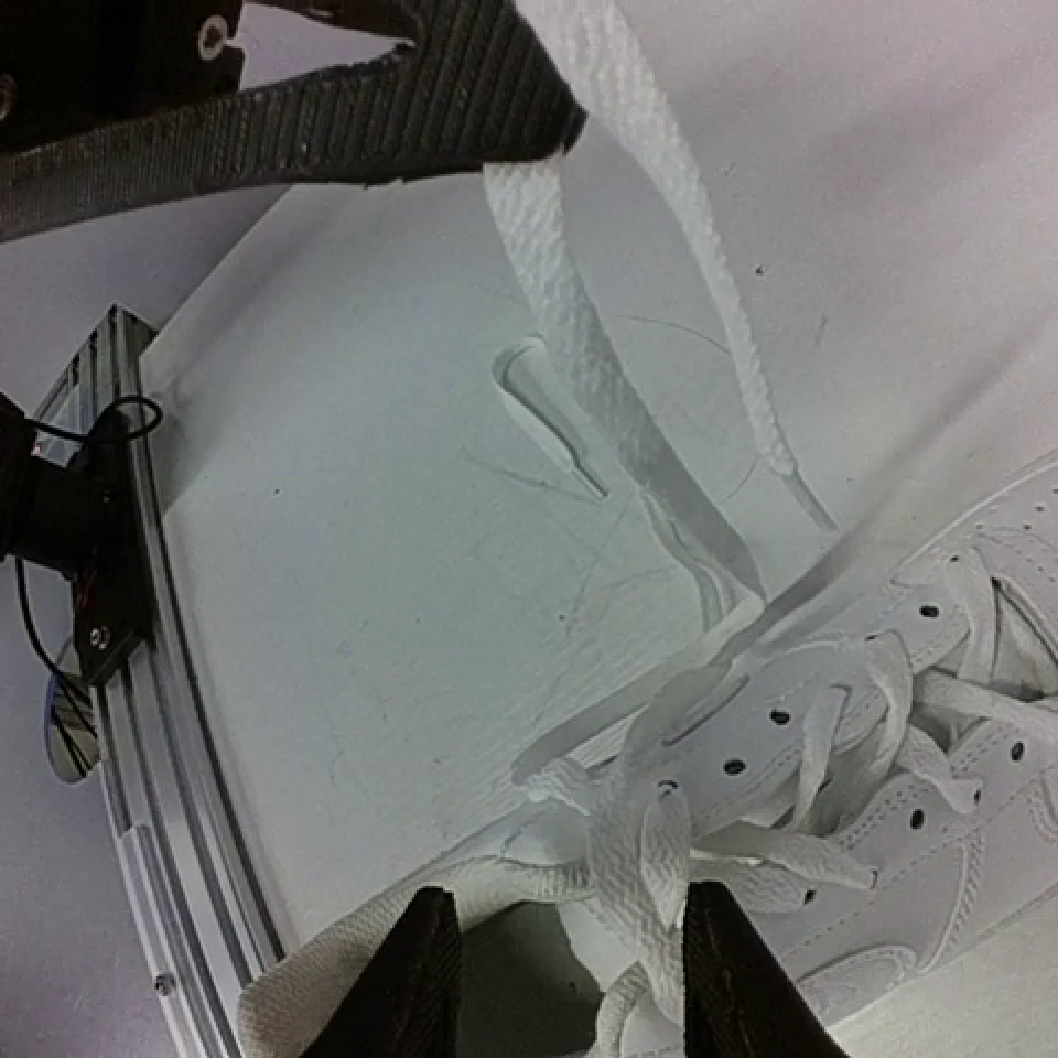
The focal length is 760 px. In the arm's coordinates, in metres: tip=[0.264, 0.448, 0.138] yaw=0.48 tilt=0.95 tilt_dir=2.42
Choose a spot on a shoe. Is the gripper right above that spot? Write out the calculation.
Shoe: at (893, 772)
Going straight down, the gripper lands at: (660, 894)
Offset right in the image ≈ 0.039 m
Offset up in the image ≈ 0.018 m
Image right, in the arm's axes = (cos(yaw), sin(yaw)) = (cos(0.48), sin(0.48)) = (0.887, 0.462)
Image up, in the arm's axes = (-sin(yaw), cos(yaw)) = (-0.462, 0.887)
Move = offset right · image right + offset up · image up = 0.039 · (0.887, 0.462) + 0.018 · (-0.462, 0.887) = (0.026, 0.034) m
Target = tip + move = (0.264, 0.448) + (0.026, 0.034) = (0.290, 0.482) m
Distance to move = √(0.026² + 0.034²) = 0.043 m
Lined up (within 0.02 m)? 0.043 ≥ 0.02, so no
